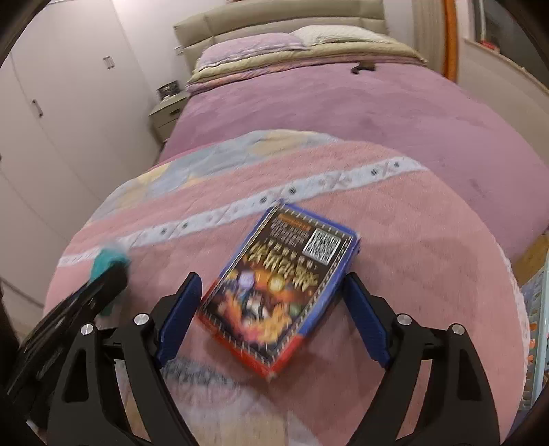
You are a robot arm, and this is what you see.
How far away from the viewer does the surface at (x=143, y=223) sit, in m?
0.179

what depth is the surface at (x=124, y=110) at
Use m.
1.186

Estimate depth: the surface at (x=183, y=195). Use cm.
18.9

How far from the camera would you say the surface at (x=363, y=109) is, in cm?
58.1

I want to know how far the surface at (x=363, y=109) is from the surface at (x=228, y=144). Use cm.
57.2

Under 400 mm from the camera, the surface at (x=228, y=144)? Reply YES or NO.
YES

